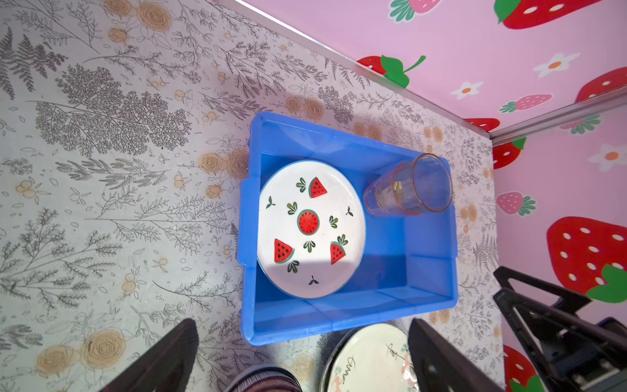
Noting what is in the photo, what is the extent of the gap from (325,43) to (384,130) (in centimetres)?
20.7

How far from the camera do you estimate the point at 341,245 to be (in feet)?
1.249

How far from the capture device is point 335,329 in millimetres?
270

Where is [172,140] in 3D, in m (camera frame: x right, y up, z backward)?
(-0.182, 0.084, -0.303)

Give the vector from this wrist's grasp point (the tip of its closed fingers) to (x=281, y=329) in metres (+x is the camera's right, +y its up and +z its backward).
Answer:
(-0.024, -0.077, -0.149)

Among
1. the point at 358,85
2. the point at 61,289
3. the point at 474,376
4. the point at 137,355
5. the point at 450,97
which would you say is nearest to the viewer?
the point at 474,376

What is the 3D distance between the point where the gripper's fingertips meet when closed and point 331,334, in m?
0.329

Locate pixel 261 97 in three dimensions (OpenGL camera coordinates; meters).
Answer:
(-0.072, 0.169, -0.364)

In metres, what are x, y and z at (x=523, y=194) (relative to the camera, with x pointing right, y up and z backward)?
(0.646, 0.031, -0.644)

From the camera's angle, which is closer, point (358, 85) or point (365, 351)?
point (365, 351)

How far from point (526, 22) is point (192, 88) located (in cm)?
57.3

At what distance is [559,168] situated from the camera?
0.586m

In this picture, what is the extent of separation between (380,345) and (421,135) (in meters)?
0.444

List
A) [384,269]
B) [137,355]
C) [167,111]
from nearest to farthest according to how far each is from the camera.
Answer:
1. [137,355]
2. [167,111]
3. [384,269]

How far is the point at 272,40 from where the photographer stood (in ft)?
1.260

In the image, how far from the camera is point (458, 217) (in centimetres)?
56.4

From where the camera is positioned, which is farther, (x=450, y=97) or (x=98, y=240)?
(x=450, y=97)

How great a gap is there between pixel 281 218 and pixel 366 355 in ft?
0.904

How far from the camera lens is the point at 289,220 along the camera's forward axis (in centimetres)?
34.4

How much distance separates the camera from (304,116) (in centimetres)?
39.5

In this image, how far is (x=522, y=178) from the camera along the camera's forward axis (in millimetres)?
653

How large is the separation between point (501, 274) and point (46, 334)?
0.530 m

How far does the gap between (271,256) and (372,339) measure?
0.783 feet

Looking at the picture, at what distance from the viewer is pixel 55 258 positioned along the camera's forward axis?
24.2cm

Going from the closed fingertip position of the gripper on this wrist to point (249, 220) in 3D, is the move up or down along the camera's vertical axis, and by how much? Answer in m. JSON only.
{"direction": "up", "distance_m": 0.037}

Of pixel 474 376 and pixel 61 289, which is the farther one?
pixel 61 289

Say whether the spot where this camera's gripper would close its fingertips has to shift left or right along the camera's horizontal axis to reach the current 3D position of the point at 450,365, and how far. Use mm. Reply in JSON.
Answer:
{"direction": "right", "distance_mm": 46}
